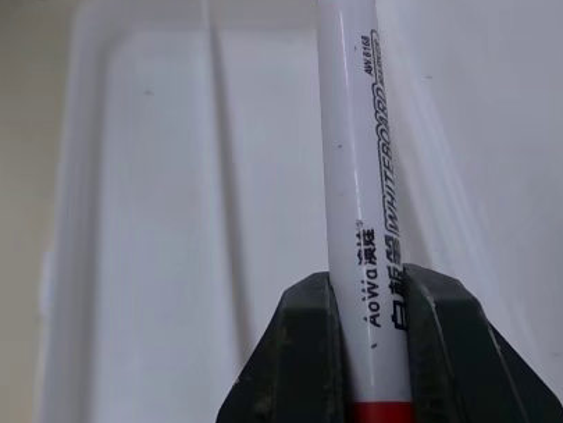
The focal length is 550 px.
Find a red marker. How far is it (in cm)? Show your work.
Pixel: (356, 146)
Opposite edges: (330, 265), (400, 261)
Span in the image = sqrt((400 - 330)**2 + (265 - 261)**2) = 70 px
Physical span ~ 1.2 cm
Depth = focal length * physical span / span in the image = 550 * 1.2 / 70 = 9.4 cm
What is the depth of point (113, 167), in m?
0.159
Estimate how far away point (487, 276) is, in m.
0.143
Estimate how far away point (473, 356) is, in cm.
6.7
